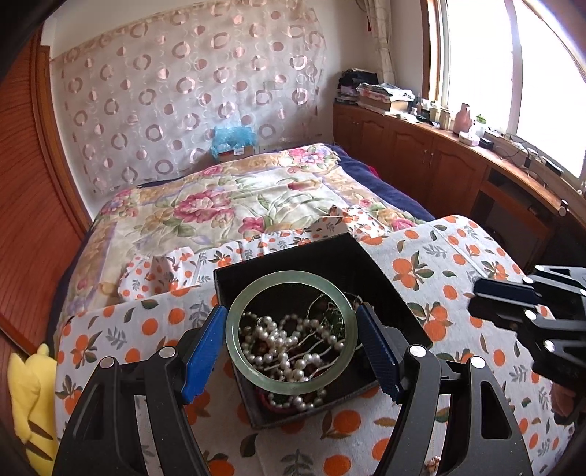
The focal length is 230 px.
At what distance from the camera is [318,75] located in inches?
61.17

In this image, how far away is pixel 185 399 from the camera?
0.06 m

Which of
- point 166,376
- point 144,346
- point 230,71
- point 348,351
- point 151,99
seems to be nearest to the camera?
point 166,376

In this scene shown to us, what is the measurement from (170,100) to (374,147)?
167.0cm

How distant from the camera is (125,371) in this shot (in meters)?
0.06

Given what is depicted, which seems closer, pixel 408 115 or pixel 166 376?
pixel 166 376

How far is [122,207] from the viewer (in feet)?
2.97

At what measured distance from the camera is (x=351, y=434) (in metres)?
0.13

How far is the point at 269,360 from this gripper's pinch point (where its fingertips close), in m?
0.06

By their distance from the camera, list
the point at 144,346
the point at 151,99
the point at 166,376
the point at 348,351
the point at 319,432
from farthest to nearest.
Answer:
the point at 151,99 > the point at 144,346 > the point at 319,432 > the point at 348,351 > the point at 166,376

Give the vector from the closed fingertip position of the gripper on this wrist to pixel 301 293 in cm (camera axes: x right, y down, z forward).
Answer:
(0.9, 0.8, 8.5)

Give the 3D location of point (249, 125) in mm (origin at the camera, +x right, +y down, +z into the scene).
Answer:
(-367, -1062, 1708)

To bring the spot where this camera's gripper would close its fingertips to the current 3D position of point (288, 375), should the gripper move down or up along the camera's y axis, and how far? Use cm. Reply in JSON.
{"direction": "down", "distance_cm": 5.7}

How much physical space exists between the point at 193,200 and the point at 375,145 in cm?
139.9

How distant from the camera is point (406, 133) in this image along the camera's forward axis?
1.23 metres

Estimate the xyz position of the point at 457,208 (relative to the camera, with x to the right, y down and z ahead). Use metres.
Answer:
(0.986, -0.244, 1.072)

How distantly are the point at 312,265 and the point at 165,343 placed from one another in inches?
6.58

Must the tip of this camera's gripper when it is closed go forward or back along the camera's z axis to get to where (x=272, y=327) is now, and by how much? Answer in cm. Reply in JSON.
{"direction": "forward", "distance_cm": 4.8}

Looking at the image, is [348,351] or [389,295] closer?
[348,351]

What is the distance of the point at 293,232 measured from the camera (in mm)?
720

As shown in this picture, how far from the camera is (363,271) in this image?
191 millimetres

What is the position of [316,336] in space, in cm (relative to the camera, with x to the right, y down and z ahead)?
(1.9, 7.1, 17.4)

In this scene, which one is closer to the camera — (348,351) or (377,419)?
(348,351)

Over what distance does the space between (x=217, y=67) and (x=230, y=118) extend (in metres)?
0.48

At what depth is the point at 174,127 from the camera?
1.44m

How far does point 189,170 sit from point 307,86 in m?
1.27

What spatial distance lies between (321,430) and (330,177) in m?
1.06
